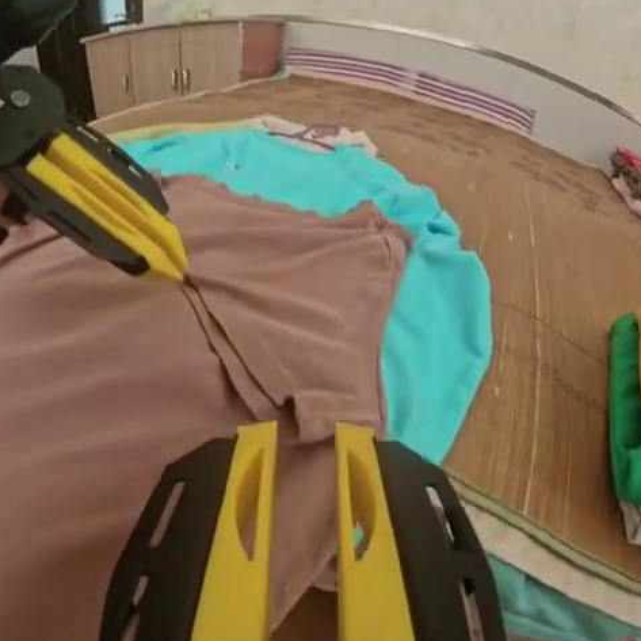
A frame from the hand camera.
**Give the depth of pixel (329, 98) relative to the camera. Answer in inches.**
Close to 56.0 in.

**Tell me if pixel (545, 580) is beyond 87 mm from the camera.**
yes

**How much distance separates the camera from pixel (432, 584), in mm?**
I'd estimate 60 mm.

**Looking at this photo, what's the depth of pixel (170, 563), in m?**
Depth: 0.061 m.

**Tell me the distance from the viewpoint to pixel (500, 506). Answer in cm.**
23.4 cm, roughly.

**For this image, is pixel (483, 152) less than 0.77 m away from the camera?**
no

